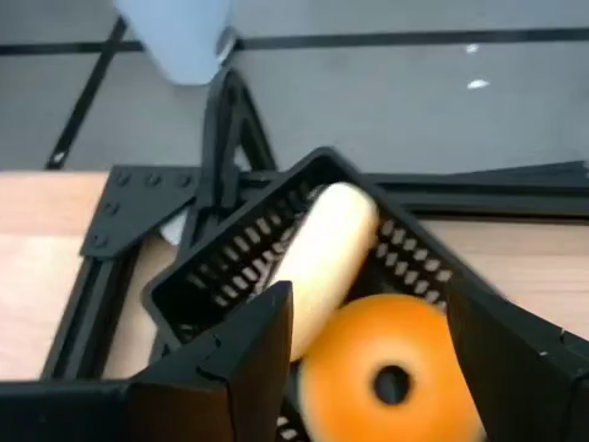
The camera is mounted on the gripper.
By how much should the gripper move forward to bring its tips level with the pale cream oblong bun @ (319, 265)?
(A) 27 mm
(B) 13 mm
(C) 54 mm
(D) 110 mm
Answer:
(C)
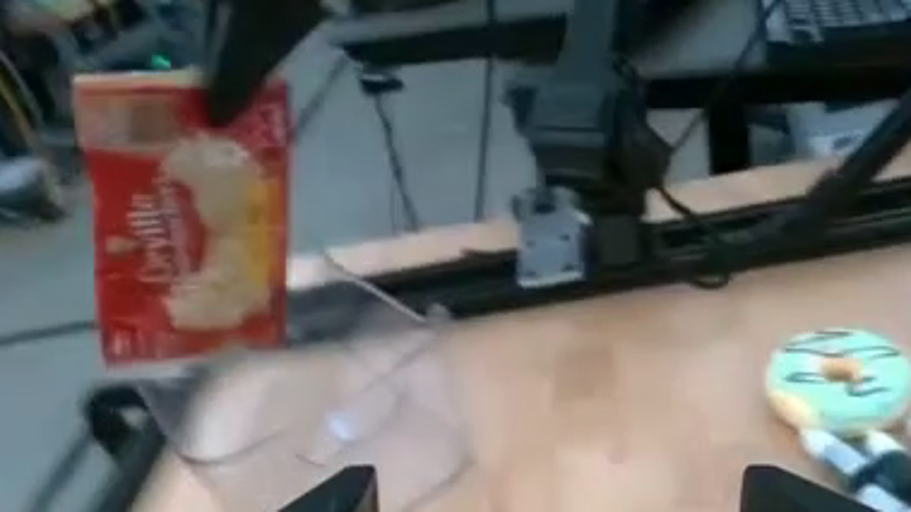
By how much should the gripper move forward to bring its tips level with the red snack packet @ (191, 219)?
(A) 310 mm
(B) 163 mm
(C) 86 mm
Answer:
(A)
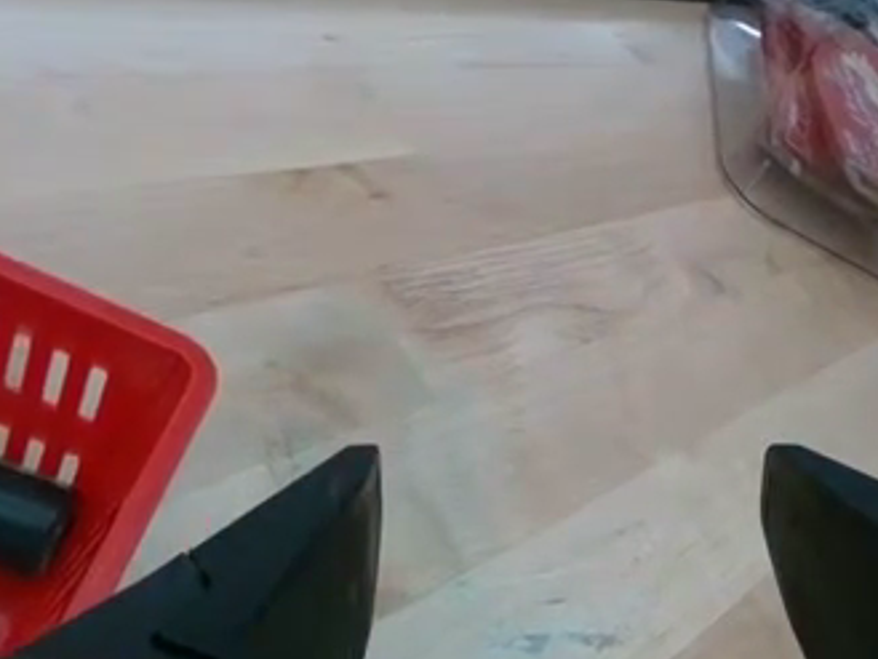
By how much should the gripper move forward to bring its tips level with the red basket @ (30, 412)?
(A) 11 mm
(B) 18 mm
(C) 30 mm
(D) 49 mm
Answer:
(D)
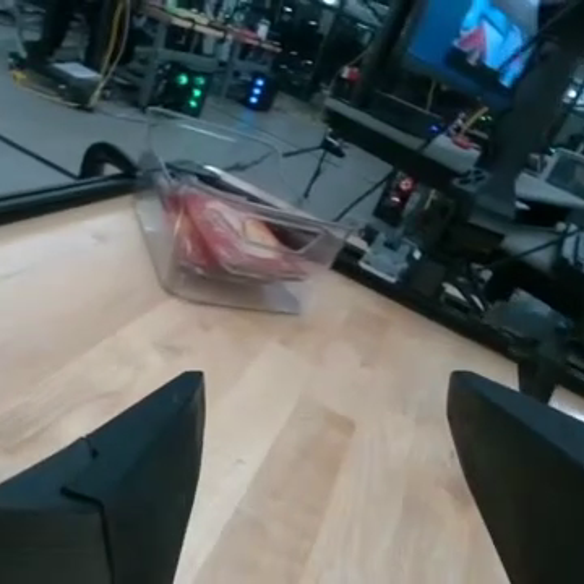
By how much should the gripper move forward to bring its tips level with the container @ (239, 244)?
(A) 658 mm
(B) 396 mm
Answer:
(B)
